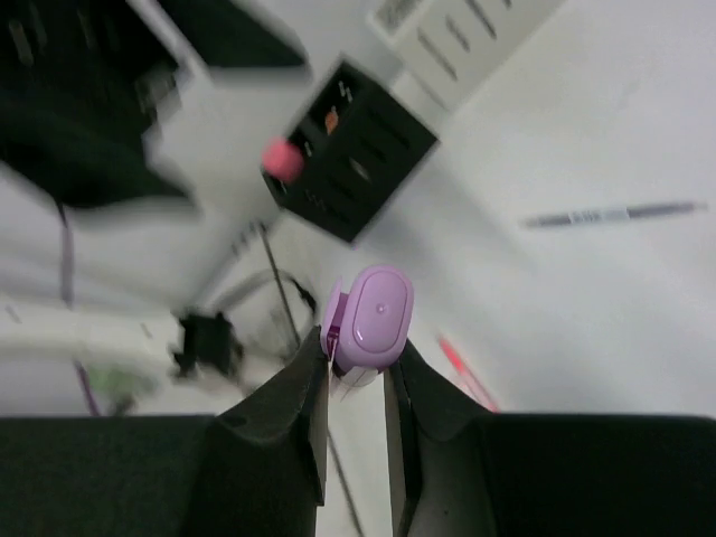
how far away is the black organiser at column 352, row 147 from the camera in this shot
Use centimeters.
52.4
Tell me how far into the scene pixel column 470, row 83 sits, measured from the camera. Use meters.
0.549
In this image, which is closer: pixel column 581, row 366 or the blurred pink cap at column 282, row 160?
pixel column 581, row 366
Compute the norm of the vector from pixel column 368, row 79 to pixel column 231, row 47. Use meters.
0.335
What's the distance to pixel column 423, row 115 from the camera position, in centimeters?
61.5
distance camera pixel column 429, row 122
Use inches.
23.7
